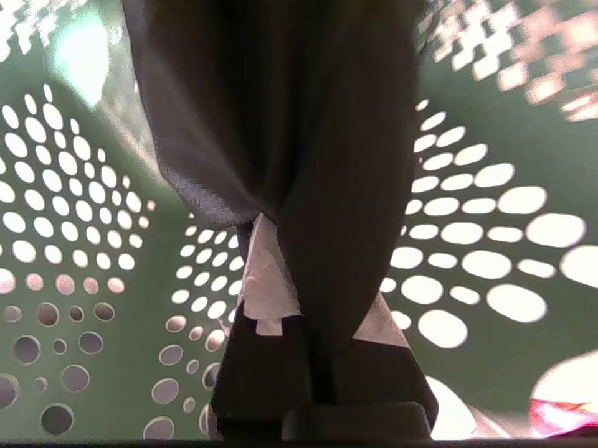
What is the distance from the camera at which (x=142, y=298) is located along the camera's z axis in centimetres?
34.9

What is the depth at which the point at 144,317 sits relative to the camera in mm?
335

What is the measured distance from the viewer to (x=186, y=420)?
0.26 m

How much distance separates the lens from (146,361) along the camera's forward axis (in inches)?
11.89

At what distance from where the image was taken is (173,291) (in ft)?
1.19

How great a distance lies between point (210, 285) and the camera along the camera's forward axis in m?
0.35

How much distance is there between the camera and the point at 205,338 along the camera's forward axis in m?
0.31

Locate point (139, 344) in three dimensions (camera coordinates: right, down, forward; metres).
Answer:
(-0.127, 0.095, 0.312)

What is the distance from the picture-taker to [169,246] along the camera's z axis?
0.40 meters

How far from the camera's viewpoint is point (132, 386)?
0.28 m
